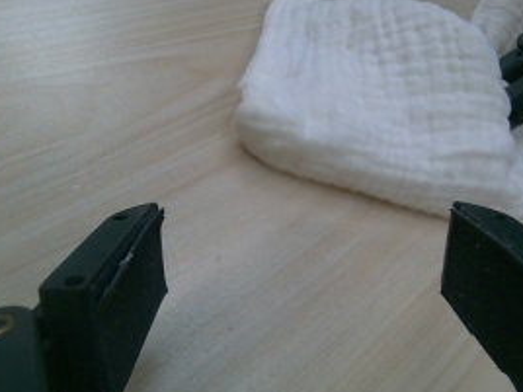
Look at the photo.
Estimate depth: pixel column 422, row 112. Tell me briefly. About 17.6 centimetres.
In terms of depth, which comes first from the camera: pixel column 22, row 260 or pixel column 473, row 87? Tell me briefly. Pixel column 22, row 260 is in front.
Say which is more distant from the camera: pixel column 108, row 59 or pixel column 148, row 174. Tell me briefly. Pixel column 108, row 59 is farther.
